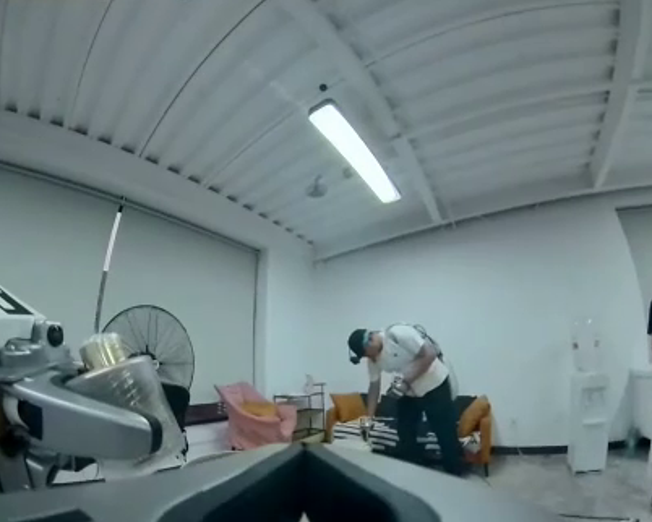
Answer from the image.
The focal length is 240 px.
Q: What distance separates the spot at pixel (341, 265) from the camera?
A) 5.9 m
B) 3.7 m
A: B
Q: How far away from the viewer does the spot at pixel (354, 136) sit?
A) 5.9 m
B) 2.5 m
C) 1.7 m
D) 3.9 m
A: C
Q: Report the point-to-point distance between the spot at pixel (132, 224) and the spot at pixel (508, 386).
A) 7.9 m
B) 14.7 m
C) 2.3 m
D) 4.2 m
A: D
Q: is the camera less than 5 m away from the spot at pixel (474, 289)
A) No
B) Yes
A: B
